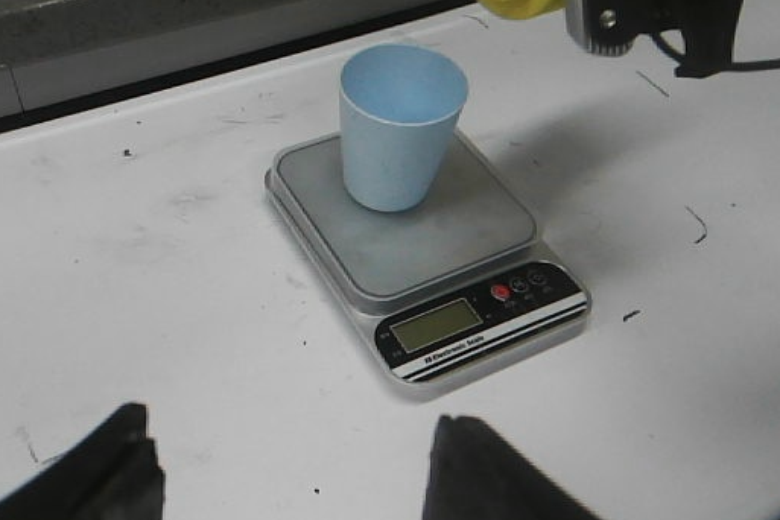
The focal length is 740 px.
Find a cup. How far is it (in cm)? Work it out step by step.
Position in the image: (403, 91)
Endpoints: (404, 44), (404, 209)
Apparent span = 209 - 44 = 165 px
Real span ≈ 10.0 cm
Distance = focal length * real span / apparent span = 740 * 10.0 / 165 = 44.8 cm
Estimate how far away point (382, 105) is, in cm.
47.8
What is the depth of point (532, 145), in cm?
58.9
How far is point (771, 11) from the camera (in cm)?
72.6
